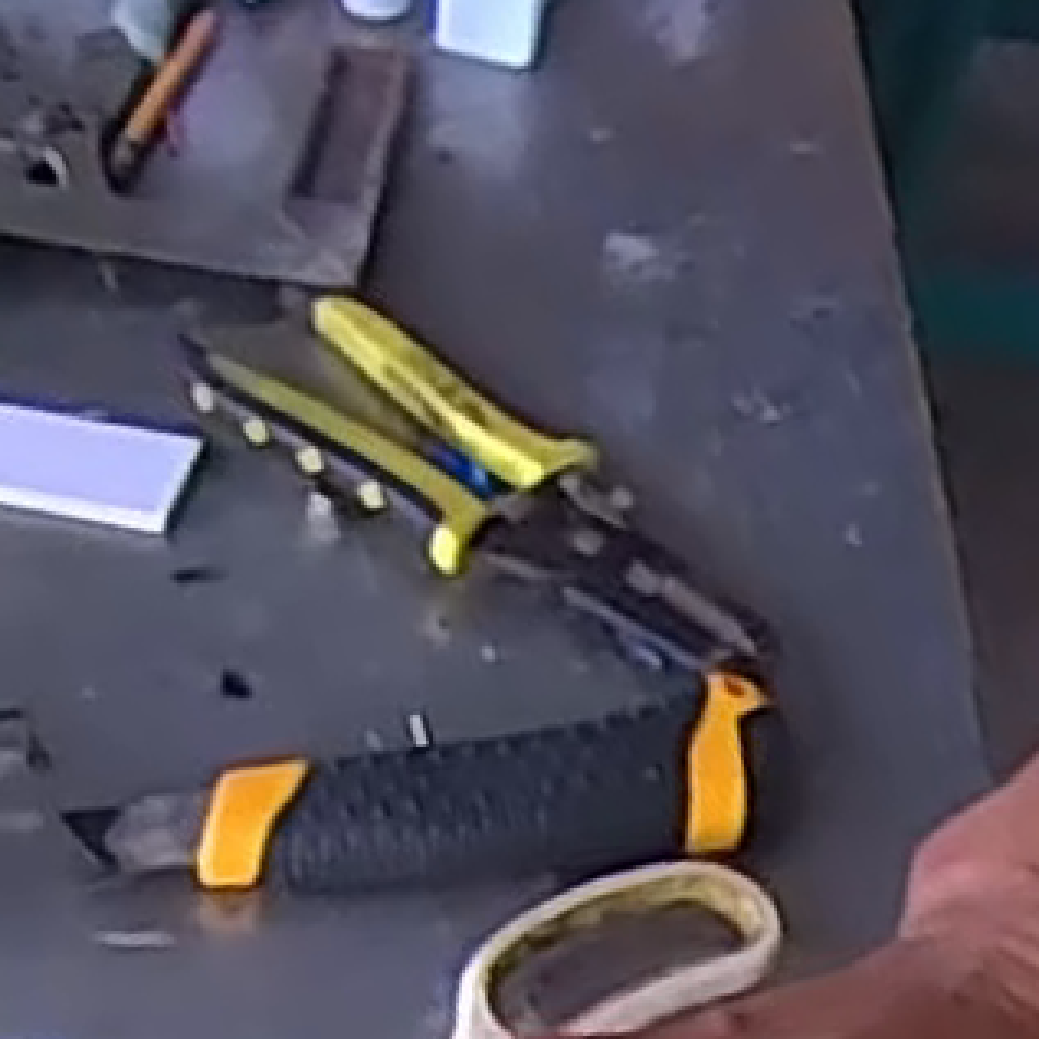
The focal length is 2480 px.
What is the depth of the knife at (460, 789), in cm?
56.0
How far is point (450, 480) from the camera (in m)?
0.618
